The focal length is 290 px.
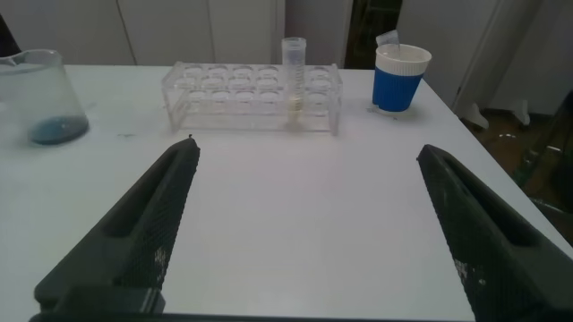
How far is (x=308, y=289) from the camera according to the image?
0.240 meters

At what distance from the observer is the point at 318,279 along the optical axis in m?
0.247

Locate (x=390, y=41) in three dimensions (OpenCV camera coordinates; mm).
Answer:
(159, -184, 432)

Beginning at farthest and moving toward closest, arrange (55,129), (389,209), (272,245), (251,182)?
(55,129) → (251,182) → (389,209) → (272,245)

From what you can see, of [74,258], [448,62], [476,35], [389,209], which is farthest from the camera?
[448,62]

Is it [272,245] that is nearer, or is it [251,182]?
[272,245]

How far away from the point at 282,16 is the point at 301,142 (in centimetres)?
79.8

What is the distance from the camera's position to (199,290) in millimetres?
239

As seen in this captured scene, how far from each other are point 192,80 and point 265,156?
154 mm

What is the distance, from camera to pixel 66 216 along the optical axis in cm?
29.6

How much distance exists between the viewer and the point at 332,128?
0.416 metres

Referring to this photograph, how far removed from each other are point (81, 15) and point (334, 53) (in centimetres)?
106.4

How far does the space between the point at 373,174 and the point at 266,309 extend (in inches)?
7.89

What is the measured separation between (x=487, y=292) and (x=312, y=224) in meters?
0.217

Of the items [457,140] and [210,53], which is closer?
[457,140]

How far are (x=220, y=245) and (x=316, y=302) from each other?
0.330 feet

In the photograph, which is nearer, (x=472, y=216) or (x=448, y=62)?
(x=472, y=216)

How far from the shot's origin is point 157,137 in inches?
16.05

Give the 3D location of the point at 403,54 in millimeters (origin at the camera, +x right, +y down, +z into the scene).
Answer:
(179, -166, 435)

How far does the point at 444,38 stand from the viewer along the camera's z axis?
1.408 m

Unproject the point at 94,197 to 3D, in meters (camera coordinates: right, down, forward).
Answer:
(-0.209, 0.036, 0.318)

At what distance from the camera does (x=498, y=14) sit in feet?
4.177

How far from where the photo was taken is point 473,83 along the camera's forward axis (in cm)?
154.6
